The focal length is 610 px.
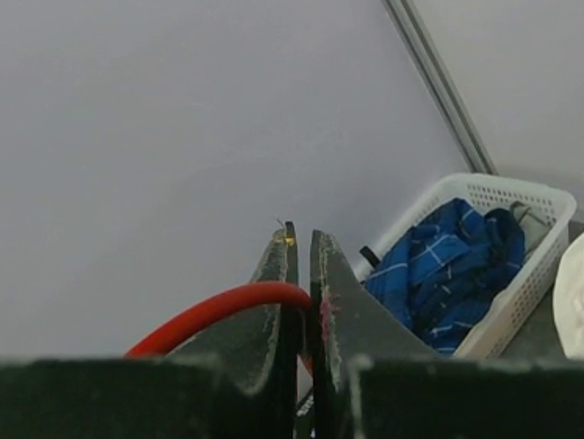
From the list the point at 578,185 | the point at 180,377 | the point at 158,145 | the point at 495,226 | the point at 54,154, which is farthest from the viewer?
the point at 578,185

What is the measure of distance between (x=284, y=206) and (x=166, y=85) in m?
0.241

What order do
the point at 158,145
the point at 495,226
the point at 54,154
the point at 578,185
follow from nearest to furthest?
the point at 54,154, the point at 158,145, the point at 495,226, the point at 578,185

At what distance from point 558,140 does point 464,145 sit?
0.579 ft

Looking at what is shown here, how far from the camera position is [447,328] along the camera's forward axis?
73.6 centimetres

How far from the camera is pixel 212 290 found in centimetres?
84.8

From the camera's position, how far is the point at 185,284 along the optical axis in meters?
0.825

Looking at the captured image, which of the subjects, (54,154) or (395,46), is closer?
(54,154)

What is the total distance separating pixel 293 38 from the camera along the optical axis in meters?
0.823

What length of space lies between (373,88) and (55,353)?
1.841 feet

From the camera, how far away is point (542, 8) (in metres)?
0.709

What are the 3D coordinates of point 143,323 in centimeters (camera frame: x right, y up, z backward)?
(-19.0, -13.2, -80.8)

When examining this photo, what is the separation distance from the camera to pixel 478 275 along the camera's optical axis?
74.1 centimetres

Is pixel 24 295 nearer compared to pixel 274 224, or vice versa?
pixel 24 295

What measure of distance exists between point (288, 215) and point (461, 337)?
0.292 meters

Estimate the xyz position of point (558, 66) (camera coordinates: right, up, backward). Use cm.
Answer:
(34.3, 19.6, -75.9)

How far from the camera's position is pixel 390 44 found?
906 mm

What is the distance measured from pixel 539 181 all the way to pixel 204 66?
56.3 centimetres

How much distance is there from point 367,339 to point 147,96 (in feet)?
2.307

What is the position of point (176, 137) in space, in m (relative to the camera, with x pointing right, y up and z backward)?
(-0.146, 0.104, -0.771)

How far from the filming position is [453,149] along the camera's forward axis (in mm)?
1021

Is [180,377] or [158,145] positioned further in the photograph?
[158,145]

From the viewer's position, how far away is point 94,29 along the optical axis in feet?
2.271
